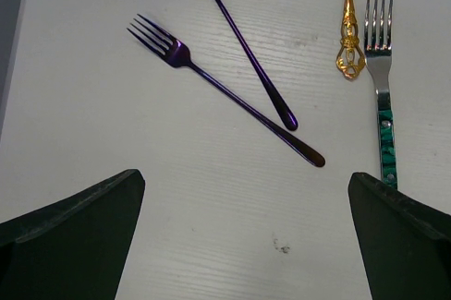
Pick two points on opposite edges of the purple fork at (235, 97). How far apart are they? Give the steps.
Physical span: about 21.7 cm
Edge pixels: (136, 25), (325, 163)
Span in pixels = sqrt((325 - 136)^2 + (163 - 25)^2) = 234 px
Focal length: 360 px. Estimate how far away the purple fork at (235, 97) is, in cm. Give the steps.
Distance = focal length * physical span / span in pixels = 360 * 21.7 / 234 = 33.4 cm
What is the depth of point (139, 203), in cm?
14.8
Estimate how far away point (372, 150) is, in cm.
31.9
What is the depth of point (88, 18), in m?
0.344
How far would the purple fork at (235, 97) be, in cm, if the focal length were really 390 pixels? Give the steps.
Distance = focal length * physical span / span in pixels = 390 * 21.7 / 234 = 36.2 cm
